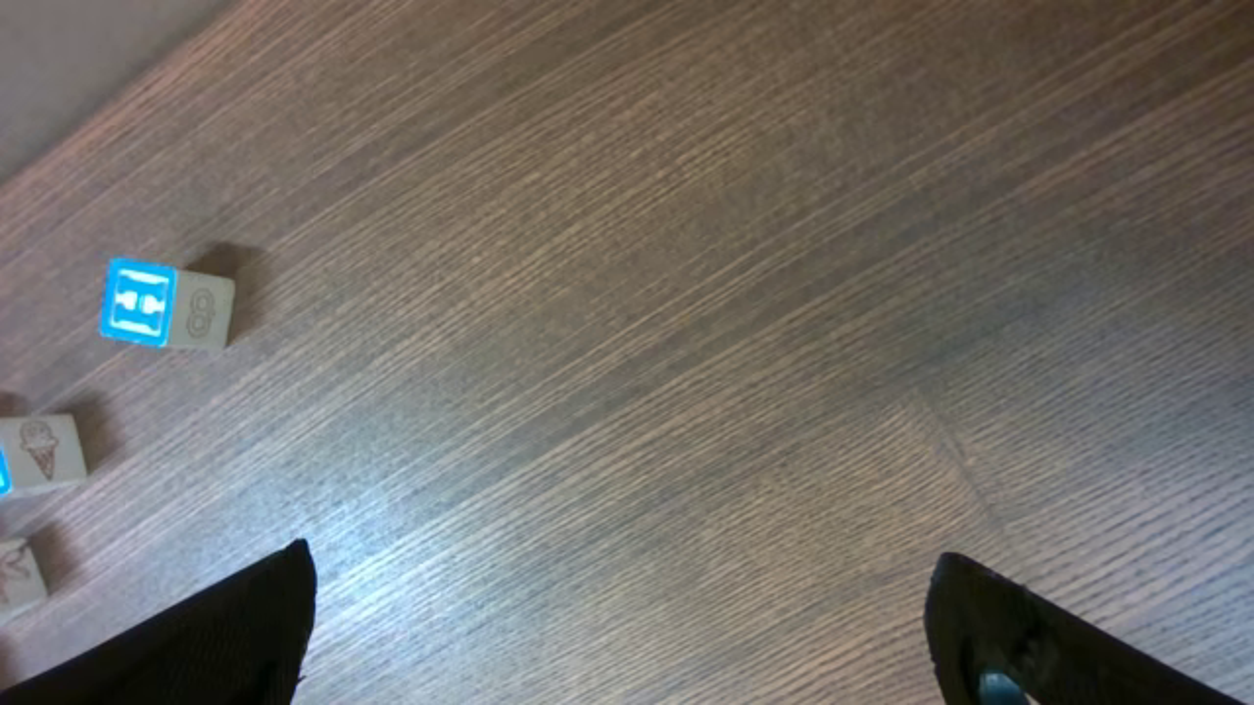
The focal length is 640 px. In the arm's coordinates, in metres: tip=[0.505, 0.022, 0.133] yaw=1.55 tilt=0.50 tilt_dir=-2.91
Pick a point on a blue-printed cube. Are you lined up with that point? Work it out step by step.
Blue-printed cube: pixel (167, 304)
Where the gripper would land: (674, 466)
Error right in the image ≈ -0.190 m
Error up in the image ≈ 0.059 m
Image right, in the arm's axes = (cos(yaw), sin(yaw)) = (cos(1.55), sin(1.55)) = (0.021, 1.000)
Image up, in the arm's axes = (-sin(yaw), cos(yaw)) = (-1.000, 0.021)
Move = error right · image right + error up · image up = -0.190 · (0.021, 1.000) + 0.059 · (-1.000, 0.021) = (-0.063, -0.189) m
New position = tip + move = (0.505, 0.022) + (-0.063, -0.189) = (0.442, -0.167) m
Length of the move = √((-0.063)² + (-0.189)²) = 0.199 m
Lined up (within 0.02 m)? 0.199 ≥ 0.02, so no
